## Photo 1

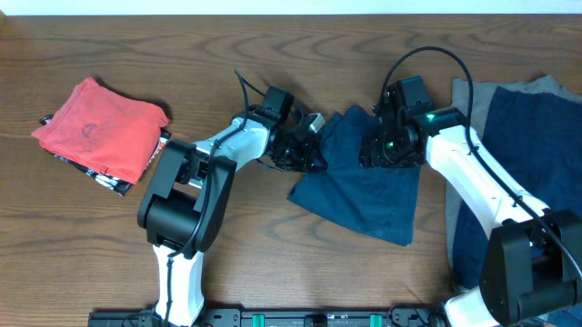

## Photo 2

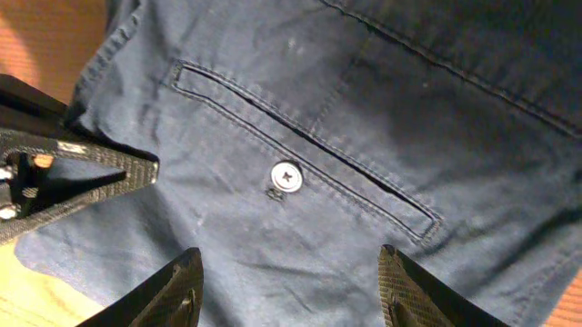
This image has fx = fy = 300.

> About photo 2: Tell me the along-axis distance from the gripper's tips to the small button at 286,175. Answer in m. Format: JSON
{"answer_m": 0.071}
